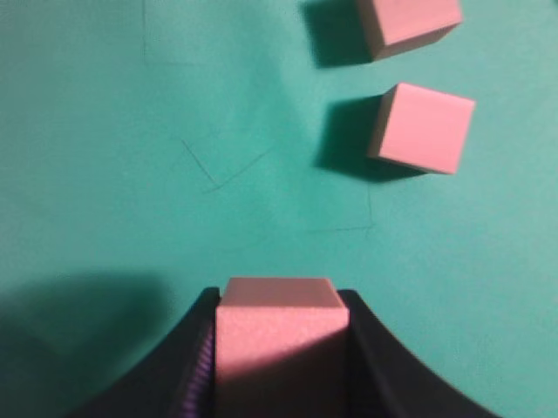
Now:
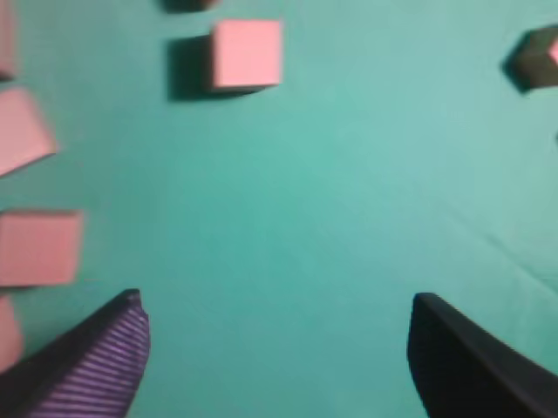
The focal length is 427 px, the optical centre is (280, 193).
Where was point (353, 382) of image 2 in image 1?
out of view
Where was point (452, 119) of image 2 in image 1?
out of view
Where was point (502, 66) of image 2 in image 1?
out of view
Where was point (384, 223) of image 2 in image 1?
out of view
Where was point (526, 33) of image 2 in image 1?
out of view
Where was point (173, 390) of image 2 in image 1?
[472, 341]
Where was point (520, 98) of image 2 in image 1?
out of view
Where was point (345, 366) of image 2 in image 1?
out of view
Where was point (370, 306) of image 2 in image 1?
out of view
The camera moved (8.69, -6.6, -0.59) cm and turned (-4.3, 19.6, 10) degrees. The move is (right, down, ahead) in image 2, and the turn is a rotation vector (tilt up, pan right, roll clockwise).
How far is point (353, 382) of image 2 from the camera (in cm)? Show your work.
In image 1: out of view, so can't triangulate
Depth ≈ 27.9 cm
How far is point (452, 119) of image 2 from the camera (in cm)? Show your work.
In image 1: out of view, so can't triangulate
Depth ≈ 27.8 cm
